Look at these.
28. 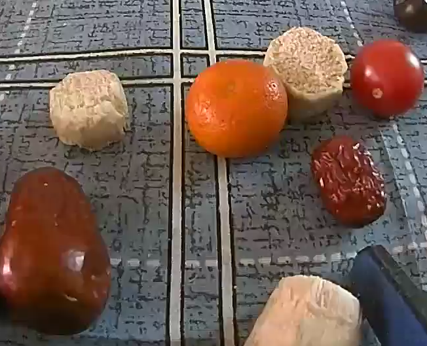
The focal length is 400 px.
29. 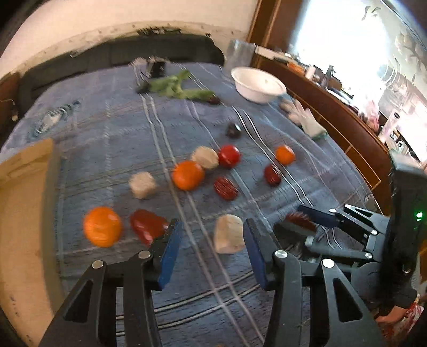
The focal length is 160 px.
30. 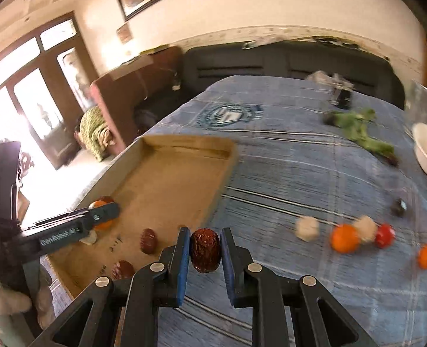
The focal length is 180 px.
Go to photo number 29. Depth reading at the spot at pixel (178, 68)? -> The camera is 0.452 m from the spot at pixel (178, 68).
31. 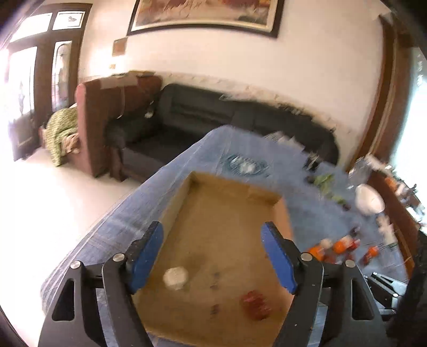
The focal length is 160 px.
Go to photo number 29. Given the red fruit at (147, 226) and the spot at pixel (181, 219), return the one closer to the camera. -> The red fruit at (147, 226), I think.
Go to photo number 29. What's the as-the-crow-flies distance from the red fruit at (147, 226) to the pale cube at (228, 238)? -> Straight line: 0.069 m.
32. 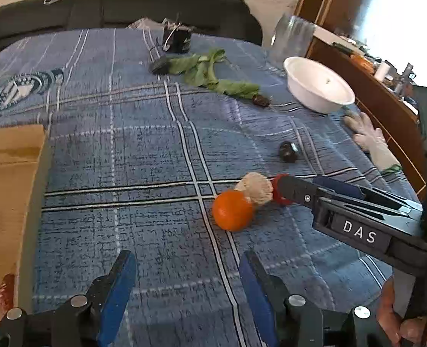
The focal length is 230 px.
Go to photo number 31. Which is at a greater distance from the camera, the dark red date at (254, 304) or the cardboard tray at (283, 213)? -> The cardboard tray is the farther one.
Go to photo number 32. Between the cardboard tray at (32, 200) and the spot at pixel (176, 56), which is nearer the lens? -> The cardboard tray at (32, 200) is closest.
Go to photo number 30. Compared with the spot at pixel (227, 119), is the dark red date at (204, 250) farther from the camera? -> Nope.
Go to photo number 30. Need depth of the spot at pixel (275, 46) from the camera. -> The spot at pixel (275, 46) sits about 0.994 m away.
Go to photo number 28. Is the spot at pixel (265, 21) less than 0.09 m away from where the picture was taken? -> Nope.
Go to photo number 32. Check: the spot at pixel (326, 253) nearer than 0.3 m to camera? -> Yep.
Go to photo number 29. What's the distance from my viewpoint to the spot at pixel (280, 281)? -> Roughly 0.061 m from the viewpoint.
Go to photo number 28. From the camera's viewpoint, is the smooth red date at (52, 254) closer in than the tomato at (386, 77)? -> Yep.
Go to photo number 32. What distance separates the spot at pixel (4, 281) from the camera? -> It's roughly 0.086 m from the lens.
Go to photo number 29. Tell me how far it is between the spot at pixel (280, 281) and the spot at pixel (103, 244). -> Approximately 0.133 m.
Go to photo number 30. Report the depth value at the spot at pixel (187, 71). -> The camera is 1.465 m from the spot at pixel (187, 71).
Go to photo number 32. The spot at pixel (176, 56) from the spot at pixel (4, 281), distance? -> approx 0.440 m
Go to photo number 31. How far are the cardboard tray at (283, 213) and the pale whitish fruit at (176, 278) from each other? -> The distance is about 0.233 m.
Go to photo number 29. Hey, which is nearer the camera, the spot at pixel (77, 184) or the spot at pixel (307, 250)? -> That would be the spot at pixel (307, 250).
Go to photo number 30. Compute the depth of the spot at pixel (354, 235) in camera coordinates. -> Approximately 0.142 m.
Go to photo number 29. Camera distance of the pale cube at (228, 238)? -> I'd say 0.133 m.
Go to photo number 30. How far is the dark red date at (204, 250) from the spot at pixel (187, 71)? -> Straight line: 1.698 m.
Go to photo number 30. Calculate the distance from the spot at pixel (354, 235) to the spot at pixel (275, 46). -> roughly 1.318 m
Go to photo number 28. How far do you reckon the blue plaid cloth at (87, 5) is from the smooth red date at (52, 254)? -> 0.131 m or so.
